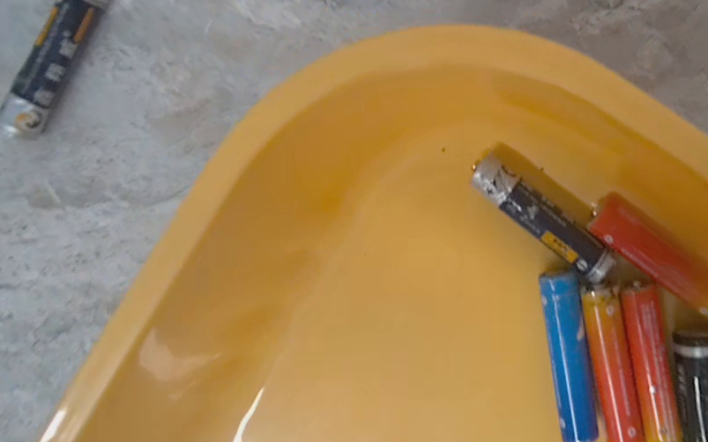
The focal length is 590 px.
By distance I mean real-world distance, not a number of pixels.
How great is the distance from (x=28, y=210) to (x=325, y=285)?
0.09 metres

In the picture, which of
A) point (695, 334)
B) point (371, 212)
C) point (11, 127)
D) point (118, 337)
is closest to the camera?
point (118, 337)

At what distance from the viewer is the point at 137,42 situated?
7.42 inches

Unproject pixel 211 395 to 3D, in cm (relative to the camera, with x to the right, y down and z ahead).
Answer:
(-3.4, 4.3, 17.8)

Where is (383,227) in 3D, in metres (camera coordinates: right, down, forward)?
(0.010, 0.002, 0.171)

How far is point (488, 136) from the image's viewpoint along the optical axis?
0.514ft

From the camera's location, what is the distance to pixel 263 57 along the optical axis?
179mm

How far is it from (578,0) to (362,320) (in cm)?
10.4

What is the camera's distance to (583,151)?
14.7cm

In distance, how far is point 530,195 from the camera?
151 mm

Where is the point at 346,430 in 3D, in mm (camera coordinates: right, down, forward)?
(0, 55, 179)

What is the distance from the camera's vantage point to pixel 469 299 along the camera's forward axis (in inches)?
6.54

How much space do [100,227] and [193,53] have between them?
0.175 feet

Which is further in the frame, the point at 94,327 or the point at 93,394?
the point at 94,327

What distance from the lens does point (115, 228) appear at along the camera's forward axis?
0.20m

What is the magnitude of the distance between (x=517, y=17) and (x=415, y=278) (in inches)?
2.93

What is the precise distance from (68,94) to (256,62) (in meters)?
0.05

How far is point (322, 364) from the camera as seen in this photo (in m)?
0.18

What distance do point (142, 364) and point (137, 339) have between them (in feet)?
0.04

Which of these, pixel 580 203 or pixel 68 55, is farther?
pixel 68 55

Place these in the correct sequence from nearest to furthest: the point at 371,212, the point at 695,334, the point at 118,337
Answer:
1. the point at 118,337
2. the point at 695,334
3. the point at 371,212

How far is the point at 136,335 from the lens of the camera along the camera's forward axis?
4.62 inches

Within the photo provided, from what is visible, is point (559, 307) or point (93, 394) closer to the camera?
point (93, 394)
